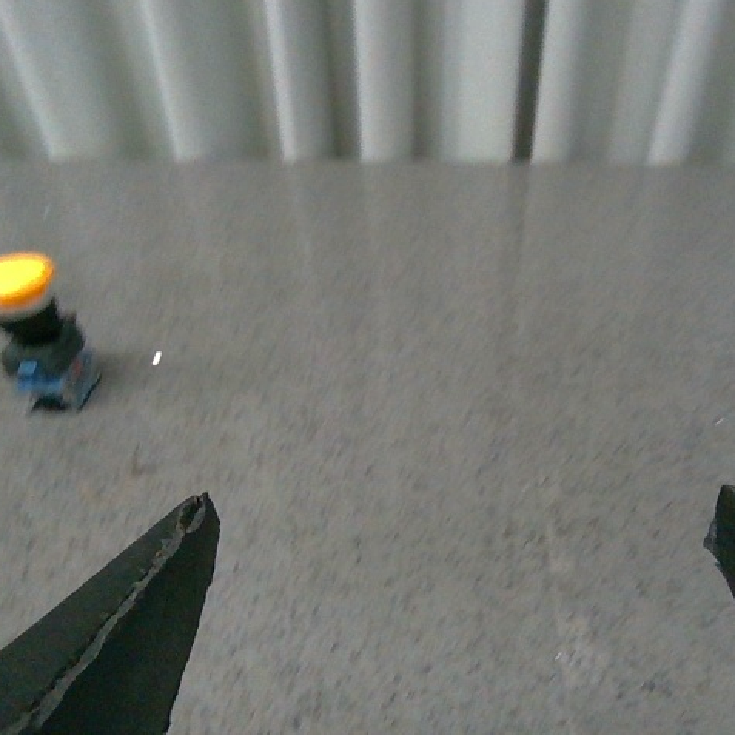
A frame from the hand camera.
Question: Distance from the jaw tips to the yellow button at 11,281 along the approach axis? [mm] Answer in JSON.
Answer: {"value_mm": 186}

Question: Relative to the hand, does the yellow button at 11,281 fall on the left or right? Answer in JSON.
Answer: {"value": "left"}

